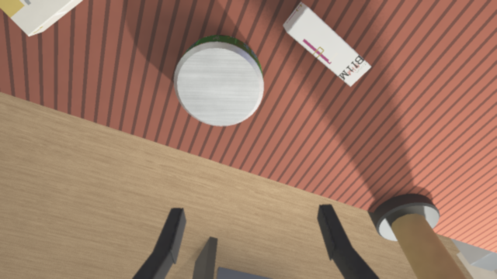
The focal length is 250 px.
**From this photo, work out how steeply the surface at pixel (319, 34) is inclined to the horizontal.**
0°

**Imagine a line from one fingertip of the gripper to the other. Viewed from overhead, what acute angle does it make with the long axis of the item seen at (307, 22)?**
38°

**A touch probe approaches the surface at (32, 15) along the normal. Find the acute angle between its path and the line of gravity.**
0°

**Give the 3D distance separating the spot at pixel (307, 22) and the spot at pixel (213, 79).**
4 inches

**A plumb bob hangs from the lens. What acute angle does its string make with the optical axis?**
35°

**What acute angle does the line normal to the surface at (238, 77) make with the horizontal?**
90°

